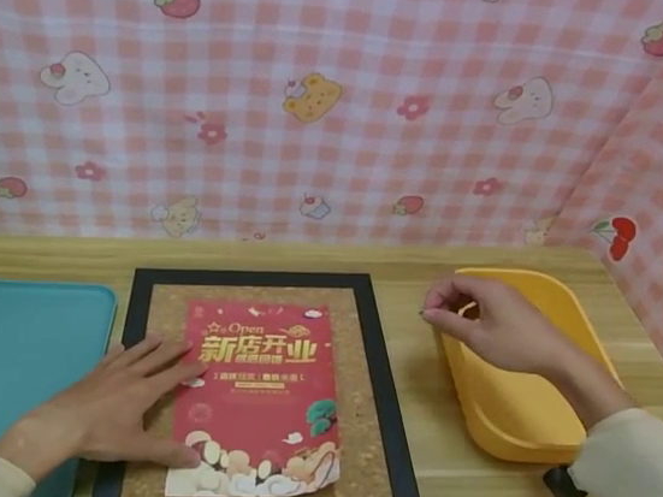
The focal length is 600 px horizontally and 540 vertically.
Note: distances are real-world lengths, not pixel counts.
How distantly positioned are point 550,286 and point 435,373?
0.576ft

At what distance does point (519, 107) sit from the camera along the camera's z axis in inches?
28.27

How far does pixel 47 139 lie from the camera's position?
2.191 ft

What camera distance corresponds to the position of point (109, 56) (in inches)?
23.34

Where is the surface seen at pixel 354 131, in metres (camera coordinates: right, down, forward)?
(0.027, -0.155, 0.710)

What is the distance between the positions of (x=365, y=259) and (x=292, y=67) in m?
0.304

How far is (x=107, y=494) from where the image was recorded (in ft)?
1.812

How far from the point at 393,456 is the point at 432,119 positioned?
40.8cm

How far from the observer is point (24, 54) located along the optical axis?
1.893ft

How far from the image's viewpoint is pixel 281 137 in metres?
0.716

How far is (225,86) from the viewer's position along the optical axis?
2.140ft

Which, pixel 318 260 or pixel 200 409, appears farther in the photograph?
pixel 318 260

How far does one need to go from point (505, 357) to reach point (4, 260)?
596 mm

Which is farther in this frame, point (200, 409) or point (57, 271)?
point (57, 271)

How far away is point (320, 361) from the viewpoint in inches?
27.27

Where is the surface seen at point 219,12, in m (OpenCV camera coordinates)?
(-0.113, -0.266, 0.582)

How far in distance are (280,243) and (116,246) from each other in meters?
0.217

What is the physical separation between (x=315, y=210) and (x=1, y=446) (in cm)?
47.2

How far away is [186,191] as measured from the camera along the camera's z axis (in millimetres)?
764

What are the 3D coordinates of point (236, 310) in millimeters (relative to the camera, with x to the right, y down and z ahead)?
(-115, 82, 726)
